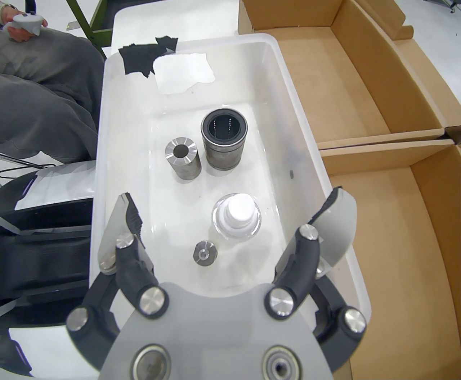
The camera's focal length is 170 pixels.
1. Depth of the white paper scrap at 184,73 from the viewer? Answer in a sentence.
The image puts the white paper scrap at 184,73 at a depth of 22.2 cm.
2. check: width of the small hex nut at 205,254 < 5.5 cm?
Yes.
3. Find the distance between the black bore at 224,141 and the camera. Answer in a sentence.
The black bore at 224,141 has a depth from the camera of 18.6 cm.
4. At what distance from the camera does the small hex nut at 205,254 appear? Answer in a sentence.
Looking through the camera, the small hex nut at 205,254 is about 17.3 cm away.
